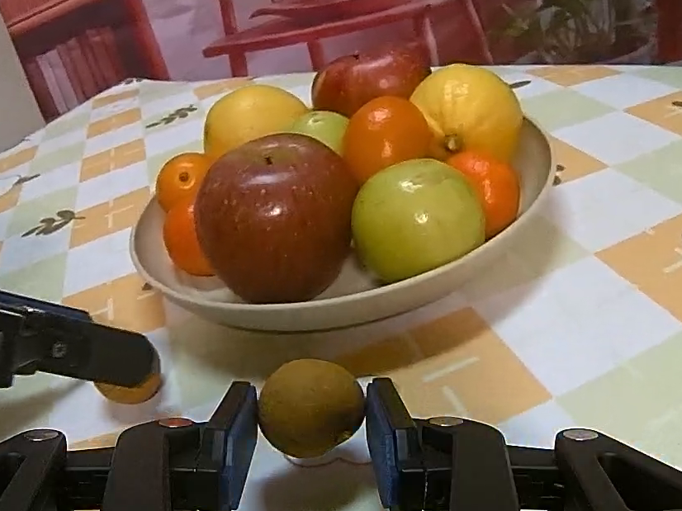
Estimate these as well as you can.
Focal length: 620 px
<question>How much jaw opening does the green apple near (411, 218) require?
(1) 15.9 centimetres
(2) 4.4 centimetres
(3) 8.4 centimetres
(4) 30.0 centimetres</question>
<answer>(2)</answer>
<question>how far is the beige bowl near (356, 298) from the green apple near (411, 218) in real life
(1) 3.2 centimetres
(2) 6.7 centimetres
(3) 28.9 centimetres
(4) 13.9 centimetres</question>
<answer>(1)</answer>
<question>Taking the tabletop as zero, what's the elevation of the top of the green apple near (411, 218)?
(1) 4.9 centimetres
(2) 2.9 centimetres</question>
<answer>(1)</answer>
